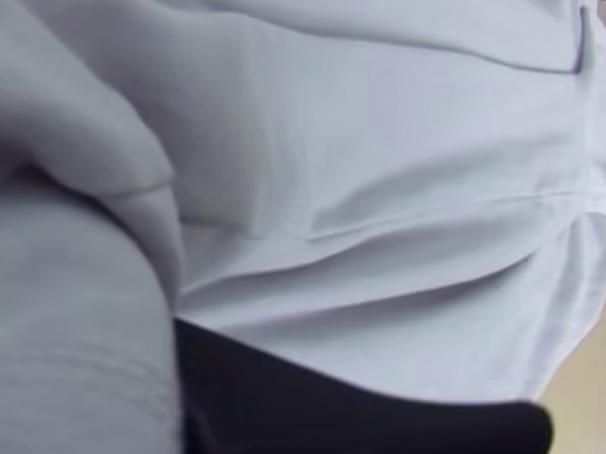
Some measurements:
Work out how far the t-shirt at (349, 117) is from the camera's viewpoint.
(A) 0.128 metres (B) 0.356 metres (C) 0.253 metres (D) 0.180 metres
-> (D) 0.180 metres
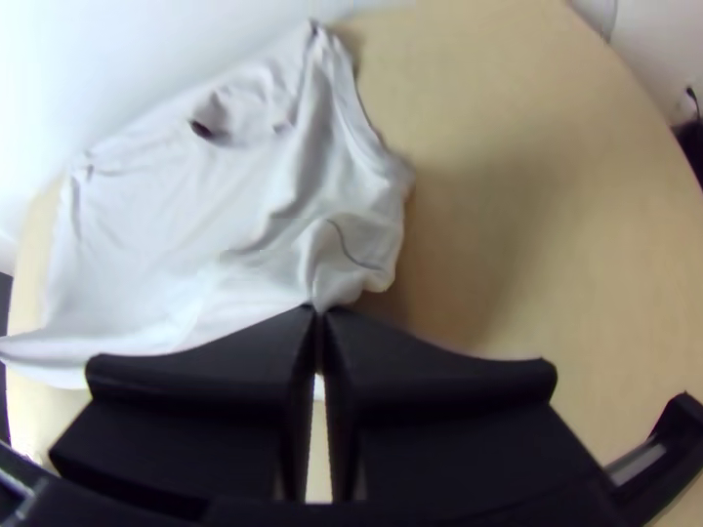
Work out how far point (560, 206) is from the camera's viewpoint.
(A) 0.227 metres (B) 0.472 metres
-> (A) 0.227 metres
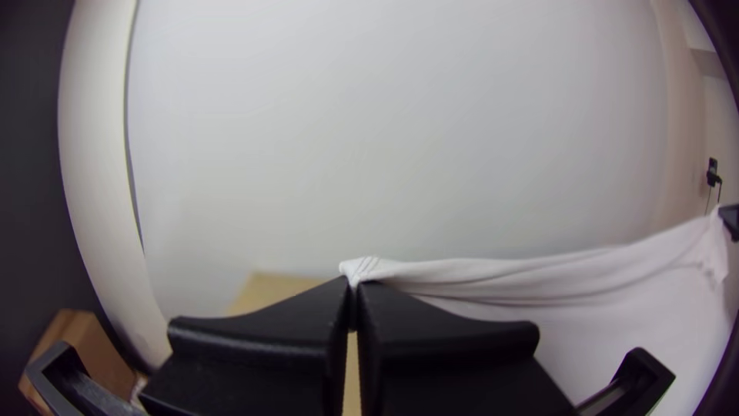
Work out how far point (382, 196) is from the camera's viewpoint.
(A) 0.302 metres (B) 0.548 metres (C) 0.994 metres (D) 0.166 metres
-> (B) 0.548 metres
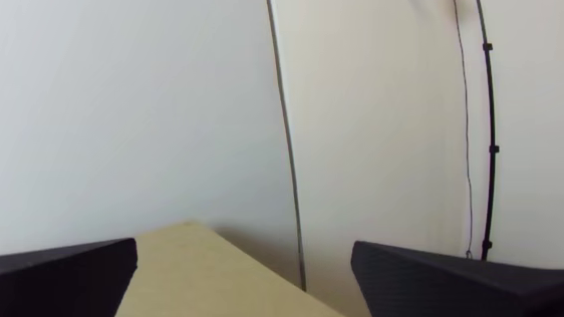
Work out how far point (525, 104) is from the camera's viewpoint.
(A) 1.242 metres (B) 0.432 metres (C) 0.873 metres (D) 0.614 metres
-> (C) 0.873 metres
